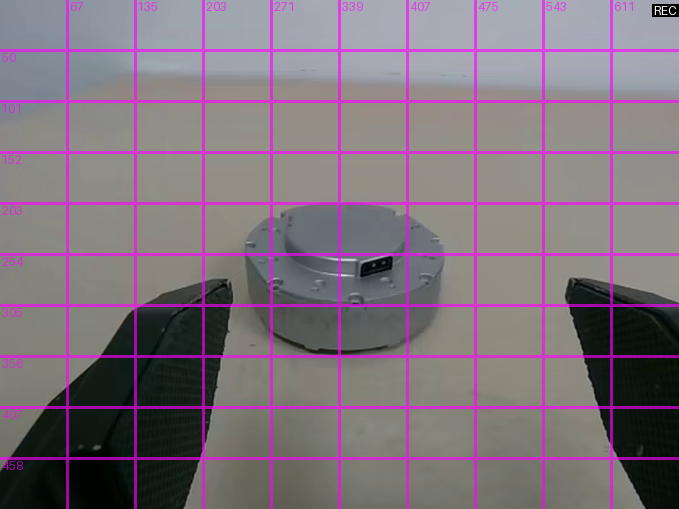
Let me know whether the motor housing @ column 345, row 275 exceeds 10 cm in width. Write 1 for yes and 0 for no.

0

